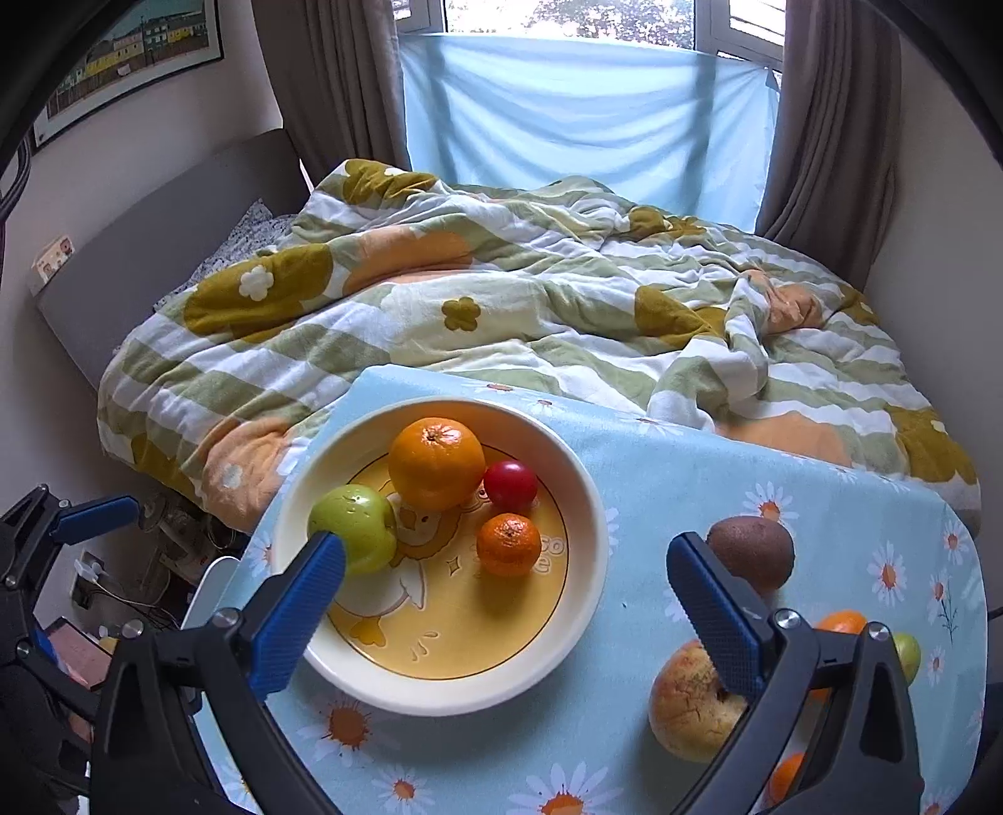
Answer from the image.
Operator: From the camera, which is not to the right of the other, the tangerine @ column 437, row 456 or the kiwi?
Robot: the tangerine
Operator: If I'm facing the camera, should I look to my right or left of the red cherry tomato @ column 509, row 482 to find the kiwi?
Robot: left
